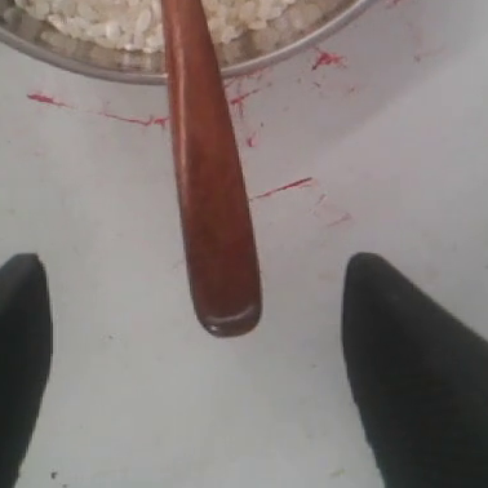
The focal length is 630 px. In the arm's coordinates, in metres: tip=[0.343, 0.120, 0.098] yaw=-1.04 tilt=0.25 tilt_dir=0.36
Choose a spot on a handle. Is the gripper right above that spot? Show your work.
Handle: pixel (207, 164)
Where the gripper would land: (184, 297)
Gap right in the picture ≈ 0.005 m
Gap up in the picture ≈ 0.028 m
Picture right, in the arm's axes = (cos(yaw), sin(yaw)) = (cos(-1.04), sin(-1.04)) = (0.506, -0.862)
Picture up, in the arm's axes = (-sin(yaw), cos(yaw)) = (0.862, 0.506)
Move = gap right · picture right + gap up · picture up = 0.005 · (0.506, -0.862) + 0.028 · (0.862, 0.506) = (0.027, 0.010) m
Goal = tip + move = (0.343, 0.120) + (0.027, 0.010) = (0.370, 0.130) m
Length of the move = √(0.027² + 0.010²) = 0.029 m
Lined up (within 0.02 m)? 0.029 ≥ 0.02, so no
